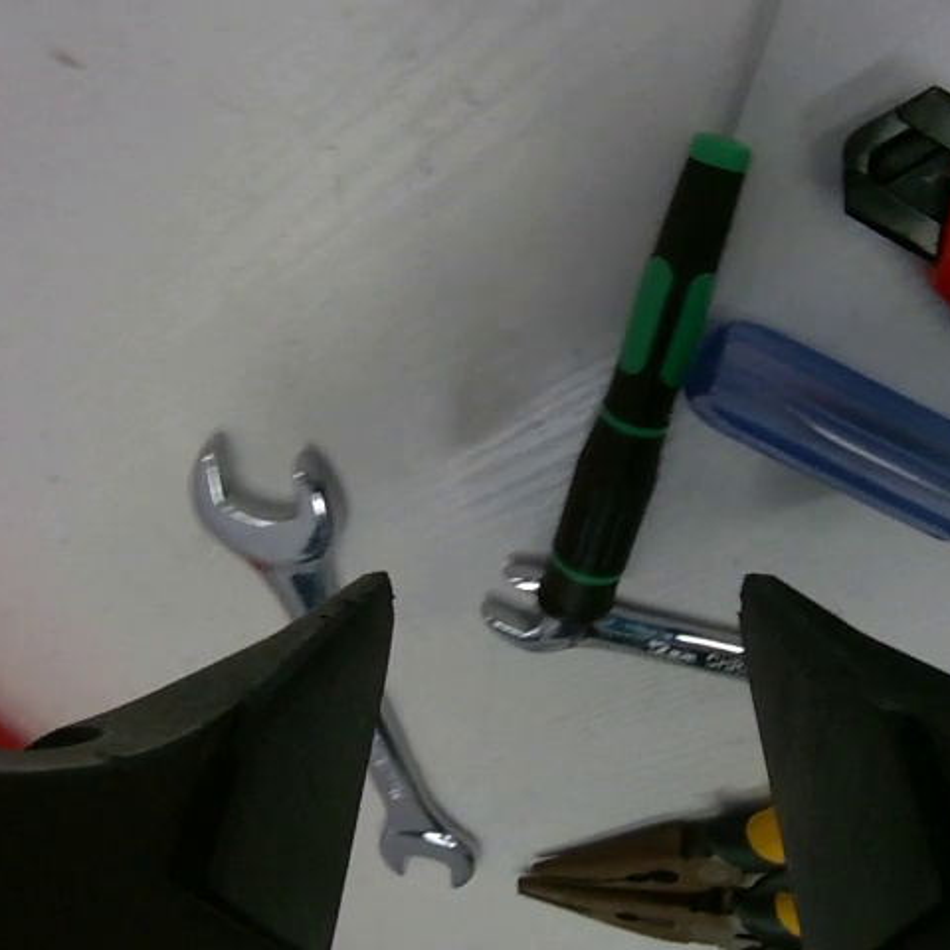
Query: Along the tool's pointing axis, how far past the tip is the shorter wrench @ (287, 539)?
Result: about 1.4 in
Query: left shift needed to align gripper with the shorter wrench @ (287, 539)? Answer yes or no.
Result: yes
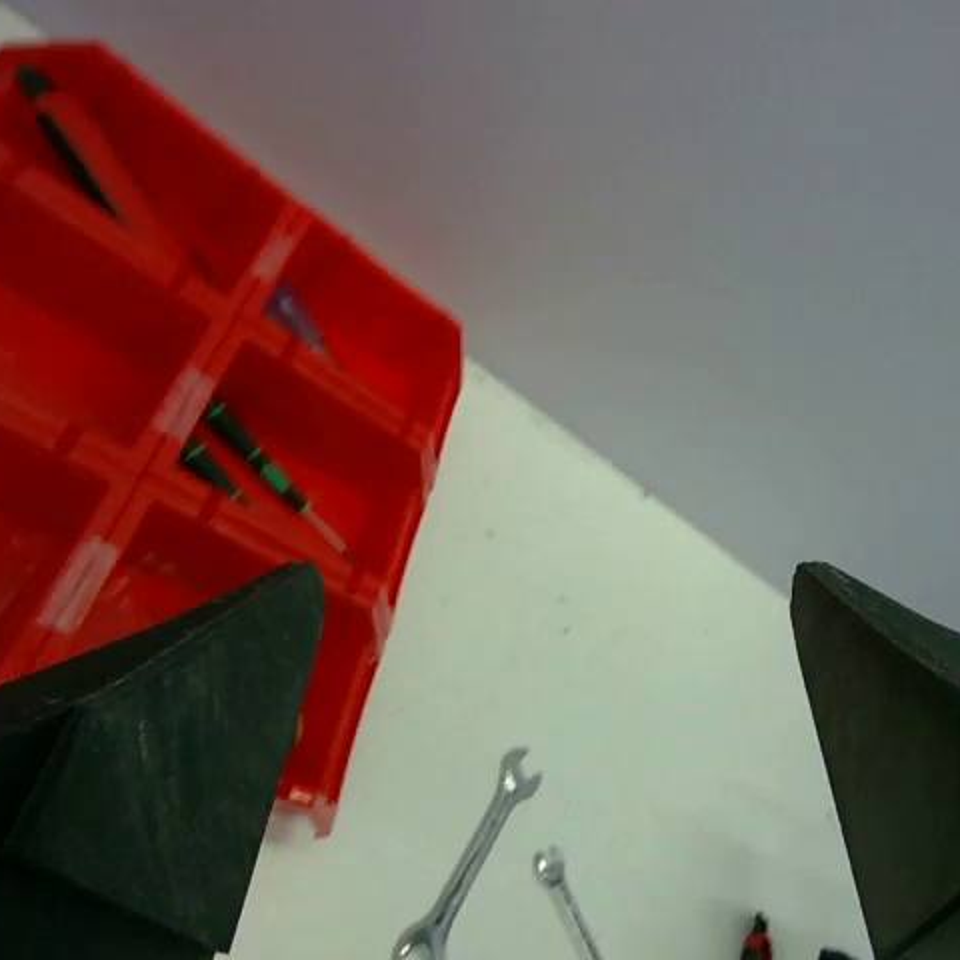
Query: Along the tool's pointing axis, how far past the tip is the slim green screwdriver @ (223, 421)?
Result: about 10.3 in
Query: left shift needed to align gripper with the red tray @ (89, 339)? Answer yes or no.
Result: yes
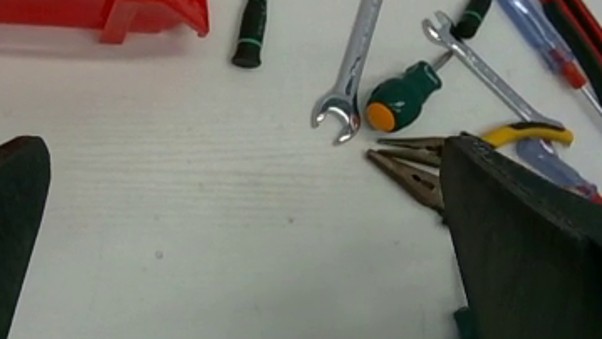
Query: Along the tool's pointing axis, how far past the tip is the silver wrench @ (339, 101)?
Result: about 7.4 in
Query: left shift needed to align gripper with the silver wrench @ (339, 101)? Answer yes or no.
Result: no
